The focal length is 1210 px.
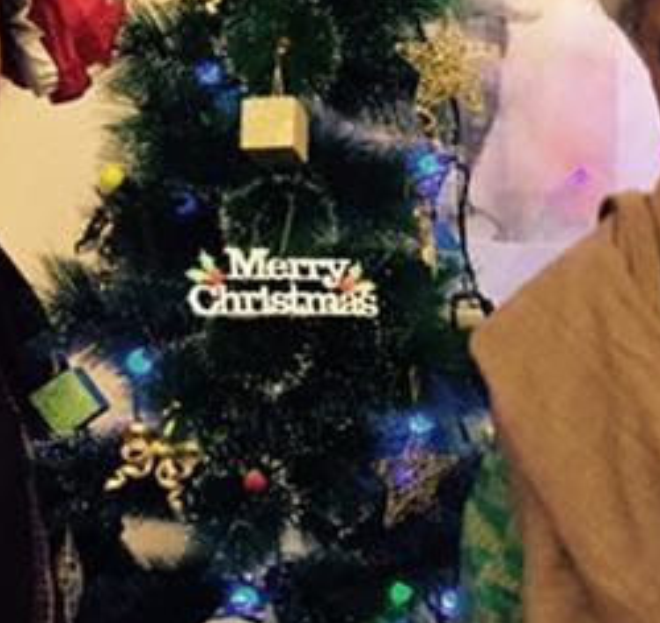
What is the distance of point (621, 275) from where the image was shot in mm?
1045

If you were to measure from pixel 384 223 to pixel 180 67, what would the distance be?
269 mm

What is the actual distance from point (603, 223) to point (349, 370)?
306 mm

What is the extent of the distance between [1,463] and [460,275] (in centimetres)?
53

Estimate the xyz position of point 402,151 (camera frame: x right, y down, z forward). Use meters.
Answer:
(0.08, -0.17, 1.32)

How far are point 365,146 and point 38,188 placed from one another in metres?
0.91

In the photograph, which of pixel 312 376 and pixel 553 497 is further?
pixel 312 376

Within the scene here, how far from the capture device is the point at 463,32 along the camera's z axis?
162cm

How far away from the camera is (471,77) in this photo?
4.61ft

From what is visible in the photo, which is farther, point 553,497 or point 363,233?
point 363,233

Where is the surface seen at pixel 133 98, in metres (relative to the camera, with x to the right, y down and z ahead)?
(-0.21, -0.23, 1.35)

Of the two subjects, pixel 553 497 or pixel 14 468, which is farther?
pixel 14 468

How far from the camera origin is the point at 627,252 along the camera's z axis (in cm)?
107

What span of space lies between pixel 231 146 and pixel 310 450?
1.08 ft

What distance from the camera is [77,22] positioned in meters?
1.40

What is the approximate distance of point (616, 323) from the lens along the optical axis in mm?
1024

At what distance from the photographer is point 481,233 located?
66.3 inches

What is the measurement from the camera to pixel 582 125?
5.30 ft

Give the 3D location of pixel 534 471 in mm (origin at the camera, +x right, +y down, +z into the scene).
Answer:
(174, 136, 1016)

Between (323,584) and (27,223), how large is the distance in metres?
1.00

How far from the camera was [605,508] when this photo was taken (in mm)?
977
